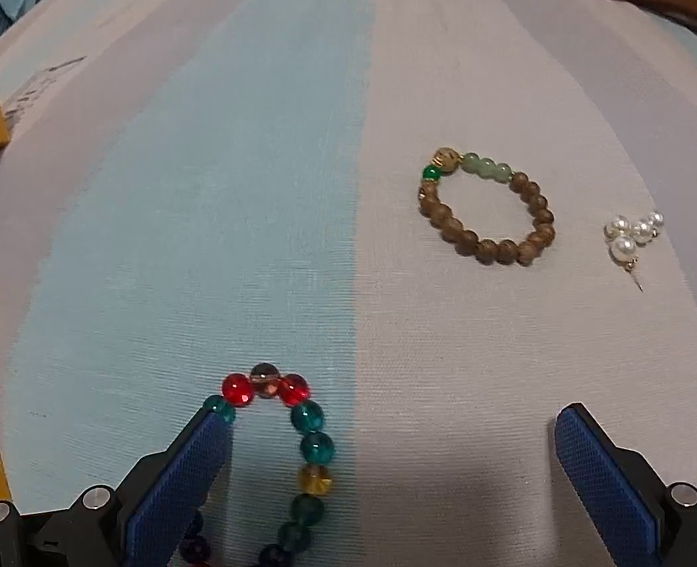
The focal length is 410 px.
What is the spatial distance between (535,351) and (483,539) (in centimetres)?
6.4

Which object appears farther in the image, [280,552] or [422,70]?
[422,70]

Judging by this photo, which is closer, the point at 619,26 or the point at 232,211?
the point at 232,211

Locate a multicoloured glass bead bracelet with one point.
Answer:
(313,450)

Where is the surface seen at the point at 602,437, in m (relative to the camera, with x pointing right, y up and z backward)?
(0.062, -0.038, -0.082)

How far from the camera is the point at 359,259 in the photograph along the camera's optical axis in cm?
14.9

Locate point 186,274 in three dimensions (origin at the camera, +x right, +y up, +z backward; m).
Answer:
(-0.063, 0.004, -0.151)

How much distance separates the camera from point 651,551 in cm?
4.7

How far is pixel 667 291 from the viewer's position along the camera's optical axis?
0.136 meters

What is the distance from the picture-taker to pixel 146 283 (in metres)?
0.151

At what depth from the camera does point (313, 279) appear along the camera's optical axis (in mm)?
146

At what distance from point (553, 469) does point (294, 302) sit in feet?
0.335

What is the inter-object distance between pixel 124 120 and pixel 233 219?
14.7cm

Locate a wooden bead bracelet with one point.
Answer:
(489, 211)

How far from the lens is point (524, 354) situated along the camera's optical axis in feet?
0.414

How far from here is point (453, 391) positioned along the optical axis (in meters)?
0.121

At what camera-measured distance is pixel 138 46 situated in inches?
12.90

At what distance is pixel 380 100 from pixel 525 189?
0.100m

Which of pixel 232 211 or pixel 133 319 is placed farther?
pixel 232 211
